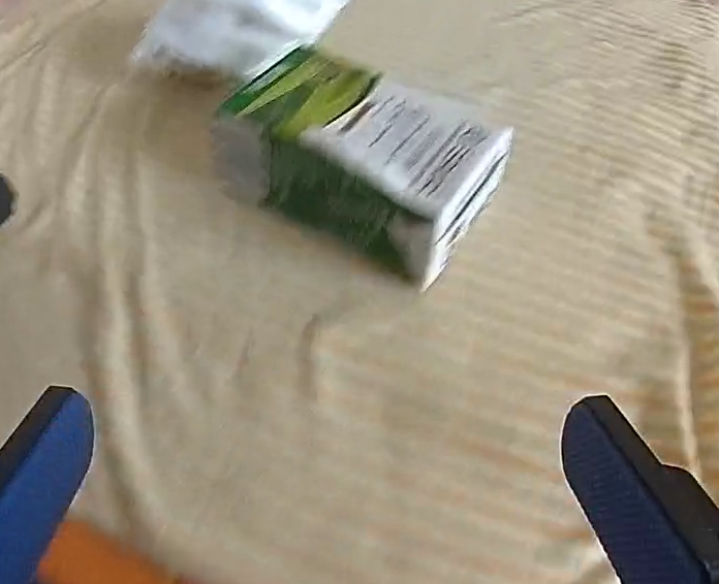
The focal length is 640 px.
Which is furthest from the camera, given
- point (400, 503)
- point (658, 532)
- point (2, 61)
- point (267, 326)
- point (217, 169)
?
point (2, 61)

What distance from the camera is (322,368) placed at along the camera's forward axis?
23.0 centimetres

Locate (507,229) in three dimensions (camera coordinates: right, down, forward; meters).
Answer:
(0.063, -0.026, 0.266)

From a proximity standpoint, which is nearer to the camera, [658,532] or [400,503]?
[658,532]

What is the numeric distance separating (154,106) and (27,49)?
0.13 meters

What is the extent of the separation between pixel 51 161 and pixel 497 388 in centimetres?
23.7

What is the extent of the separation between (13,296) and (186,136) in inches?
4.50

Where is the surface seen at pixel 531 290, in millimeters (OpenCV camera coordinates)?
(69, 0, 249)

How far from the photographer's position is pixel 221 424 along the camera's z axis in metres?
0.22

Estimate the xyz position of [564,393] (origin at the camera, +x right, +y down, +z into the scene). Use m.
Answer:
(0.075, 0.038, 0.222)

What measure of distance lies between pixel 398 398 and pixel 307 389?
3.2 cm

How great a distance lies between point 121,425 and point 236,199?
4.37 inches

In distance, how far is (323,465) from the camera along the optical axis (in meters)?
0.21

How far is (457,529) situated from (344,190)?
5.10 inches

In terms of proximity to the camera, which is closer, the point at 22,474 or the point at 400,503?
the point at 22,474

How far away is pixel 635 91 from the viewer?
324mm

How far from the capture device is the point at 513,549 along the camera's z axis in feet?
0.64

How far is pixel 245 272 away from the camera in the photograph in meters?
0.25

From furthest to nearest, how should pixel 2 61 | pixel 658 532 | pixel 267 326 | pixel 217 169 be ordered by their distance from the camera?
pixel 2 61 > pixel 217 169 > pixel 267 326 > pixel 658 532

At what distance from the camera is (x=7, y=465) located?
82 millimetres

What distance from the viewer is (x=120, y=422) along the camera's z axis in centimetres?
21.7

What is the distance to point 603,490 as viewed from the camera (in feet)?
0.31

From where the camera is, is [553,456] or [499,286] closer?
[553,456]
